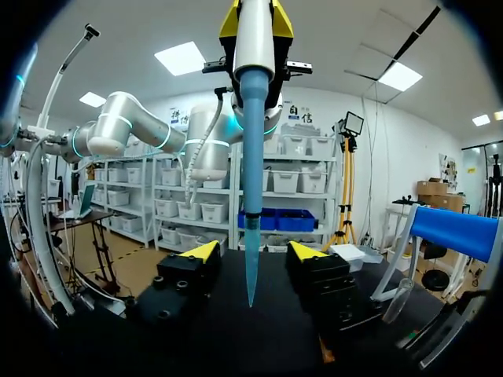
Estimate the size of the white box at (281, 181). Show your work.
Actual span ≈ 25.0 cm
Endpoints: (273, 181), (297, 181)
Span in pixels = 297 - 273 = 24 px
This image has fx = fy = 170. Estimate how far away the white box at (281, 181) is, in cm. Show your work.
Depth = focal length · actual span / span in pixels = 170 · 25.0 / 24 = 177.1 cm
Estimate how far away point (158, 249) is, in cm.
201.6
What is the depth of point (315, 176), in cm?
169.0
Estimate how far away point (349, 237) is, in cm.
214.0
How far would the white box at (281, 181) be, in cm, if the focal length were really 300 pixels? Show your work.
Depth = focal length · actual span / span in pixels = 300 · 25.0 / 24 = 312.5 cm
